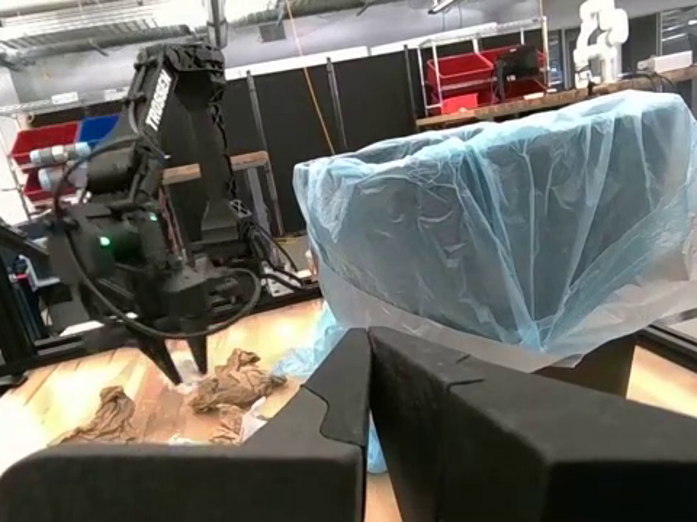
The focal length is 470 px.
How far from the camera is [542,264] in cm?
23.5

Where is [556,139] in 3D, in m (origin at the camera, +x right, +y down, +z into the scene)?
(0.094, -0.055, 0.218)

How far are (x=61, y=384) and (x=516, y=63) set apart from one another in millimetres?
4016

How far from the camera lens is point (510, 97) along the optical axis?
12.599ft

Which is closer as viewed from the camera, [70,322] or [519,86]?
[70,322]

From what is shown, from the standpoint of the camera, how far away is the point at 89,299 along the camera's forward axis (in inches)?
17.82

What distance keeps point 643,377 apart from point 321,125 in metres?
4.17

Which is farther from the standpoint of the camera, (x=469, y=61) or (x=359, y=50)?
(x=359, y=50)

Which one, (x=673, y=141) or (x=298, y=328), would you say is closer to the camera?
(x=673, y=141)

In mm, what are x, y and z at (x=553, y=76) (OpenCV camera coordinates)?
(1743, -1576, 4099)

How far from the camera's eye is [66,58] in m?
4.41

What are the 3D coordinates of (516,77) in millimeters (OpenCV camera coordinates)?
(1336, -1469, 3841)

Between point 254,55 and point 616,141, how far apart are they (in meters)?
4.89

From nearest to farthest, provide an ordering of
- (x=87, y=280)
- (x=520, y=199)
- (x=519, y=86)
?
(x=520, y=199), (x=87, y=280), (x=519, y=86)

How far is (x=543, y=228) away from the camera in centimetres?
23.0

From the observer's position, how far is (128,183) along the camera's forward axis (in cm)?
49.2

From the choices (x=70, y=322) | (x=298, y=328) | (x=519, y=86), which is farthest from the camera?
(x=519, y=86)

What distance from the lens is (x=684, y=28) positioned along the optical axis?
13.766 feet

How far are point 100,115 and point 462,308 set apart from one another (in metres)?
5.01

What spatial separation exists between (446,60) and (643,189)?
13.650 feet

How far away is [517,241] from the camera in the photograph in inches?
9.27

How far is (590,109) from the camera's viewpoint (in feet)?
0.77

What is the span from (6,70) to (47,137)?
3.900 feet
